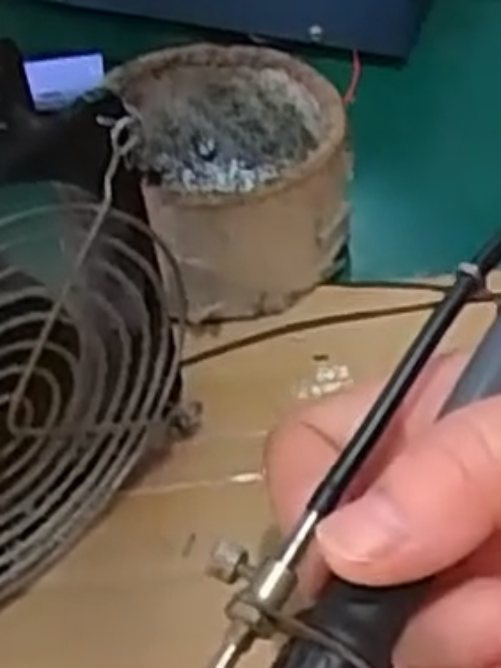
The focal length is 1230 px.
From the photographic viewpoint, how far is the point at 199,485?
0.347 m

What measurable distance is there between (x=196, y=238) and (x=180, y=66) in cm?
7.8

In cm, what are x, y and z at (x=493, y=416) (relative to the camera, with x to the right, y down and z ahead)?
(4.8, 1.6, 24.1)

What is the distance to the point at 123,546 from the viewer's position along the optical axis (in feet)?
1.104

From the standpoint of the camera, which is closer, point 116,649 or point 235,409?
point 116,649

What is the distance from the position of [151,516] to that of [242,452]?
31mm

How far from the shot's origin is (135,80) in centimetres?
40.3

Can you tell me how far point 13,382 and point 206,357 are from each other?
0.325ft

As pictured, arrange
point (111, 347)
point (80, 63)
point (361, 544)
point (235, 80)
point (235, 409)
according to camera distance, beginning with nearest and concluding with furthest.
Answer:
point (361, 544) → point (111, 347) → point (235, 409) → point (235, 80) → point (80, 63)

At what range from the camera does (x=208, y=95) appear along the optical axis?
16.41 inches

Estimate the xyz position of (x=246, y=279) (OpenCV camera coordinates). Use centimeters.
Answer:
(-0.1, -1.7, 37.2)

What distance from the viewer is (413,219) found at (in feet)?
1.691

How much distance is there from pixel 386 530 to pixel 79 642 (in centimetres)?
11.7

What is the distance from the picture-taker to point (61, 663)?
1.036ft

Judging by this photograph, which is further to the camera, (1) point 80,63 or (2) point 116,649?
(1) point 80,63

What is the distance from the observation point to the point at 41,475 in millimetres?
310

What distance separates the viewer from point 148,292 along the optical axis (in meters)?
0.301

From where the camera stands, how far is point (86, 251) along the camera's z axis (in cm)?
27.7

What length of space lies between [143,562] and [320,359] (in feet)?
0.264

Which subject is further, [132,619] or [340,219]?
[340,219]

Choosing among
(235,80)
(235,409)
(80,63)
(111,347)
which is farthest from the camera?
(80,63)

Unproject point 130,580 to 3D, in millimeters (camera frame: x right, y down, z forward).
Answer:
(-31, 64, 330)

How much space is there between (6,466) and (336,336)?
118 mm
